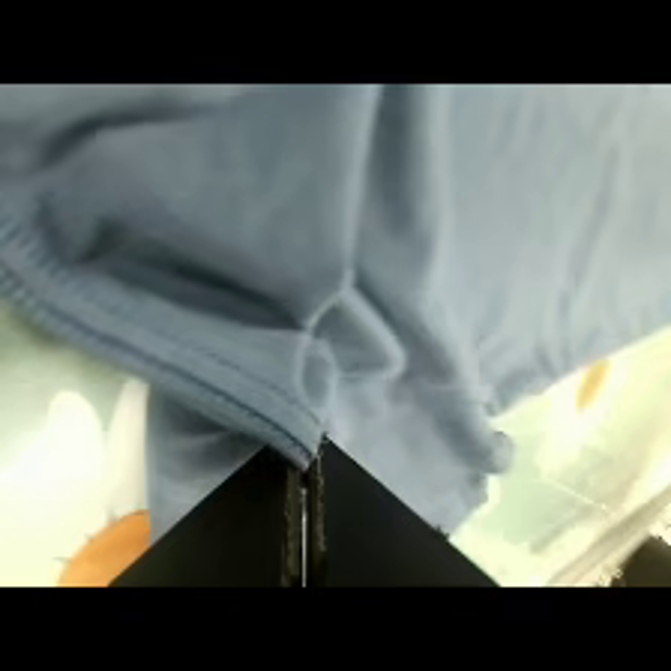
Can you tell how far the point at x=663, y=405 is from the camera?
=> The camera is 56.7 centimetres from the point at x=663, y=405.
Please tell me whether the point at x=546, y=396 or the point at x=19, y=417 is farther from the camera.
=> Looks like the point at x=546, y=396.
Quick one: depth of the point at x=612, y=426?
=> Maybe 49.2 centimetres.
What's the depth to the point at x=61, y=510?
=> I'd say 18.0 centimetres.
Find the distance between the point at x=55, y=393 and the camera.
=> About 16.6 centimetres from the camera.
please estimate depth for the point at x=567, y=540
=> I'd estimate 52.2 centimetres.
